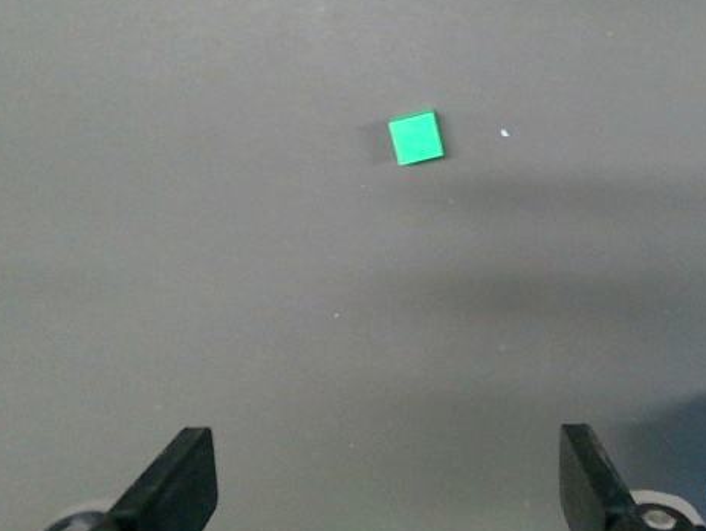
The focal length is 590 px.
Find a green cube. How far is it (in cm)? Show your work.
Position in the image: (416, 138)
Endpoints: (392, 143), (438, 132)
Span in the image = √((438 - 392)² + (143 - 132)²) = 47 px
Physical span ≈ 3.9 cm
Depth = focal length · physical span / span in the image = 590 · 3.9 / 47 = 49.0 cm
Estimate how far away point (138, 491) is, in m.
0.12
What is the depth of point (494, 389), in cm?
56.9
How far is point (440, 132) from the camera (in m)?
0.50
